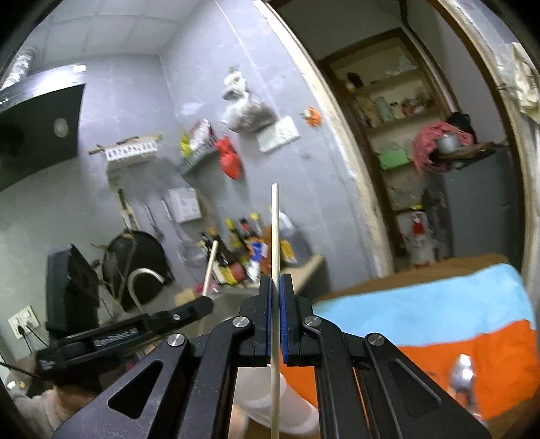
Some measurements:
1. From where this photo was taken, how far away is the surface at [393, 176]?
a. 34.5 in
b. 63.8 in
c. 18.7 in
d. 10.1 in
b.
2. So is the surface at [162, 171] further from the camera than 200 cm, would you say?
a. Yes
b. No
b.
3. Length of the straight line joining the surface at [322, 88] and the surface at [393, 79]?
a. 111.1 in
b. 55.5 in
b.
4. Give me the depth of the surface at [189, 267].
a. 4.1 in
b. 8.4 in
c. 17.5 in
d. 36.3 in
d.
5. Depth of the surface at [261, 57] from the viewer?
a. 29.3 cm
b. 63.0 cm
b.
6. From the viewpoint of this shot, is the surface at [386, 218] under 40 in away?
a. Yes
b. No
b.
